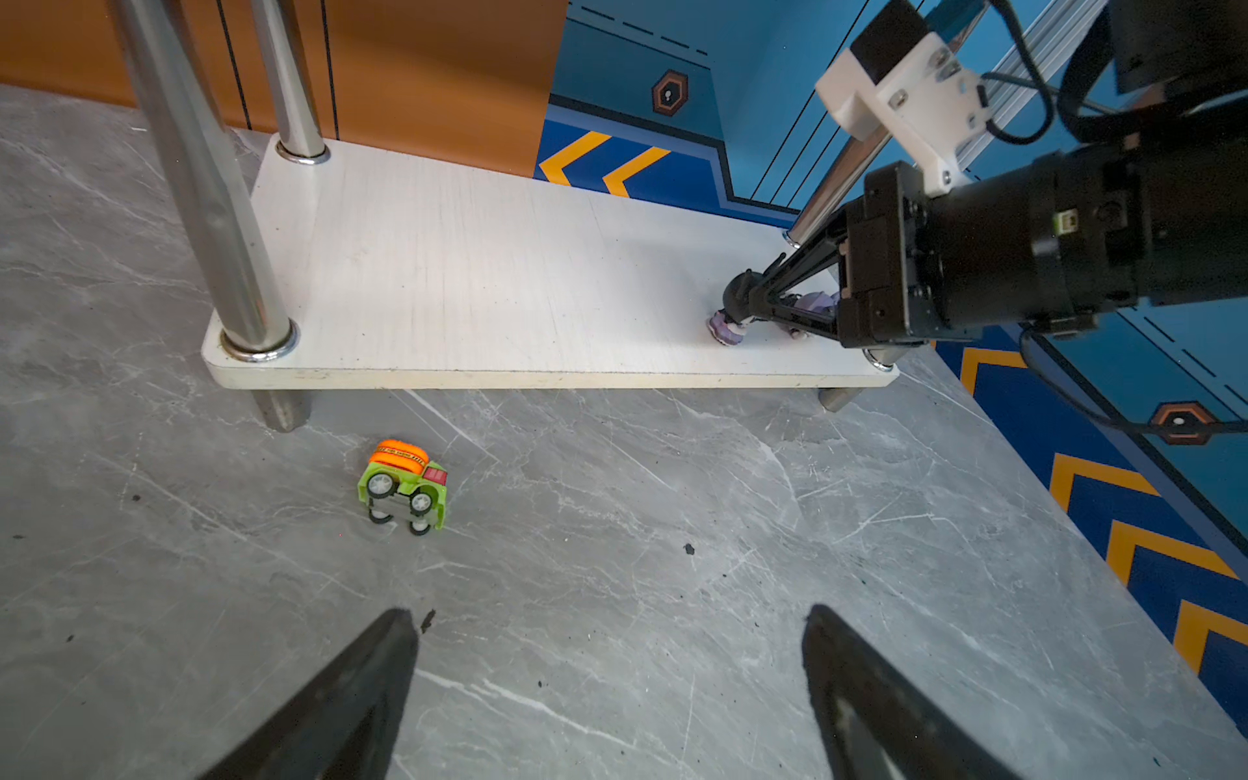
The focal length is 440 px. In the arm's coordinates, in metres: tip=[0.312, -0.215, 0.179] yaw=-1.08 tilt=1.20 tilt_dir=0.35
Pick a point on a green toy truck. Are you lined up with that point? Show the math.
Green toy truck: pixel (403, 486)
Going straight down, the gripper lands at: (482, 719)
Gap right in the picture ≈ -0.062 m
Gap up in the picture ≈ 0.091 m
Picture right, in the arm's axes = (cos(yaw), sin(yaw)) = (cos(-1.08), sin(-1.08)) = (0.471, -0.882)
Picture up, in the arm's axes = (-sin(yaw), cos(yaw)) = (0.882, 0.471)
Move = gap right × picture right + gap up × picture up = -0.062 × (0.471, -0.882) + 0.091 × (0.882, 0.471) = (0.051, 0.098) m
Target = tip + move = (0.312, -0.215) + (0.051, 0.098) = (0.363, -0.117) m
Distance to move = √(0.051² + 0.098²) = 0.110 m
Lined up (within 0.02 m)? 0.110 ≥ 0.02, so no
